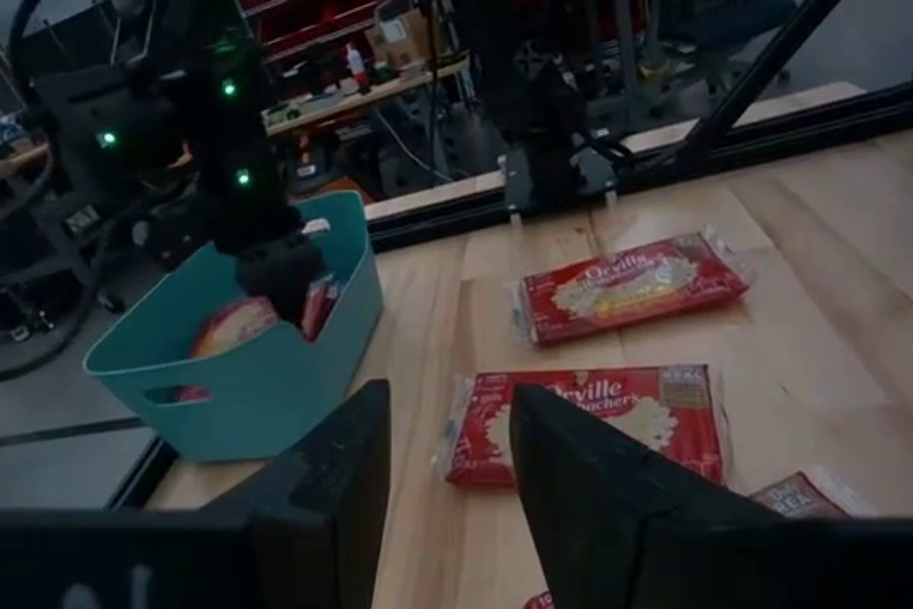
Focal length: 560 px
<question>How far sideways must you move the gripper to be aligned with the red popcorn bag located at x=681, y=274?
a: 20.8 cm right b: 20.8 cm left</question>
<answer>a</answer>
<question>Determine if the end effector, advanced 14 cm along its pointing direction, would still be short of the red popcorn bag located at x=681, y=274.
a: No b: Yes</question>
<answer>b</answer>
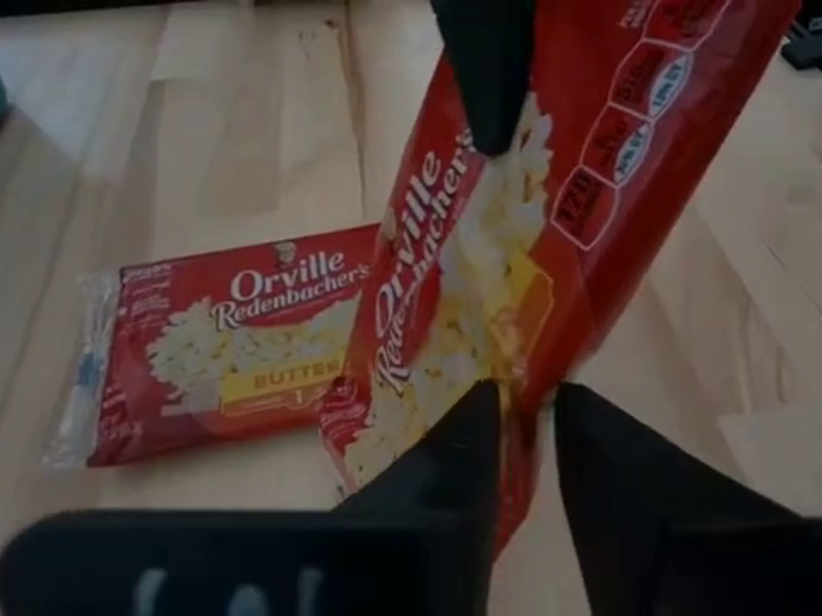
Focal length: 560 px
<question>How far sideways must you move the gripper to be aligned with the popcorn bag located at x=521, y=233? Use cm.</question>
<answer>0.3 cm left</answer>
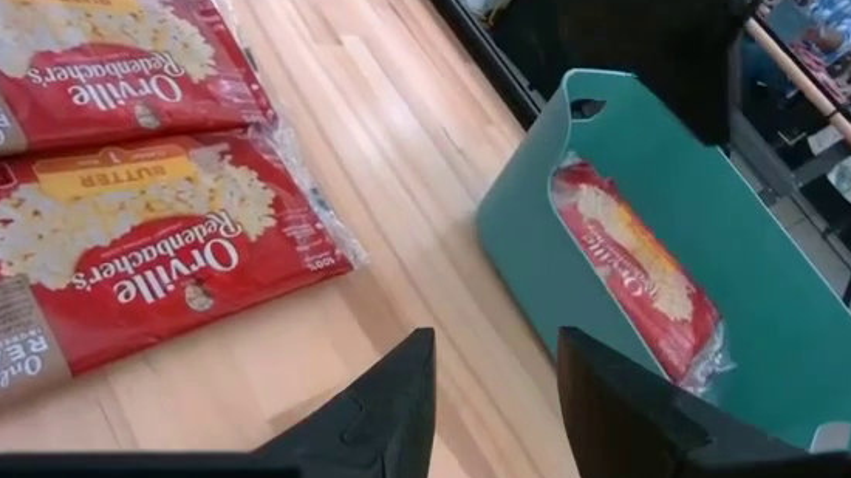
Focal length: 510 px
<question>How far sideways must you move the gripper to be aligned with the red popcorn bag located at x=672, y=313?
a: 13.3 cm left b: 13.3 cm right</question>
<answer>b</answer>
